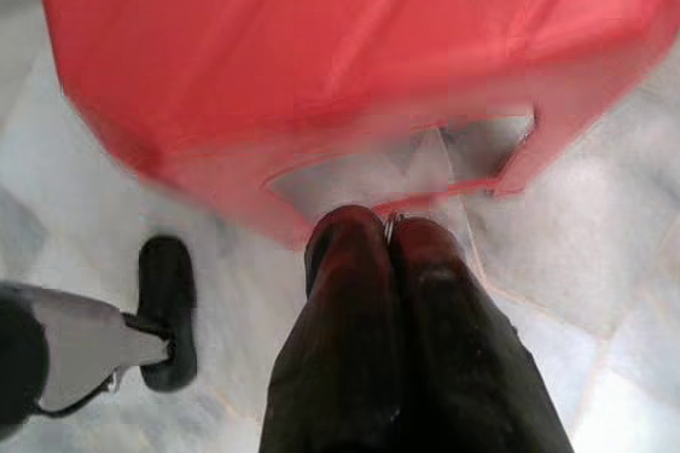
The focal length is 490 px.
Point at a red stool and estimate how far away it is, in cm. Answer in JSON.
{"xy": [232, 54], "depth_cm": 20.2}
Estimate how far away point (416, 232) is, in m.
0.089
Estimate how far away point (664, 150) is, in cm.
62.6
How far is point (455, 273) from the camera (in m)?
0.071
